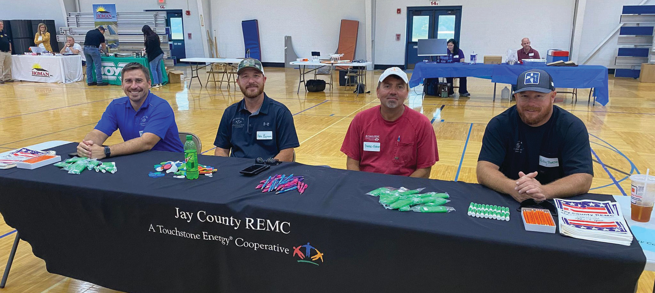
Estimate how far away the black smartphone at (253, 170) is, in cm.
214.3
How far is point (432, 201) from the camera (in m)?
1.706
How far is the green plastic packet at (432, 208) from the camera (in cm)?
164.5
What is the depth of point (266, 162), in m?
2.256
